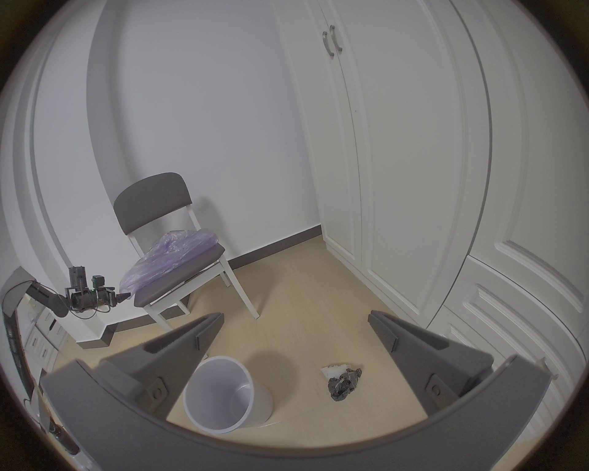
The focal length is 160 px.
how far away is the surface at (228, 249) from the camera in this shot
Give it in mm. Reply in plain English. The depth of the surface at (228, 249) is 1096mm.
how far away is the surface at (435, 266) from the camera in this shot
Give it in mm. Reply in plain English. The depth of the surface at (435, 266) is 350mm.
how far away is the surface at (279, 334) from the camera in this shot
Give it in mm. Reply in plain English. The depth of the surface at (279, 334) is 658mm.
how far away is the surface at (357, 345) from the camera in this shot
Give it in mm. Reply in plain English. The depth of the surface at (357, 345) is 535mm.
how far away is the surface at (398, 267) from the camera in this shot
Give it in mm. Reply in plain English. The depth of the surface at (398, 267) is 497mm.
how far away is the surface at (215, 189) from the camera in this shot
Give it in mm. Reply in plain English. The depth of the surface at (215, 189) is 913mm.
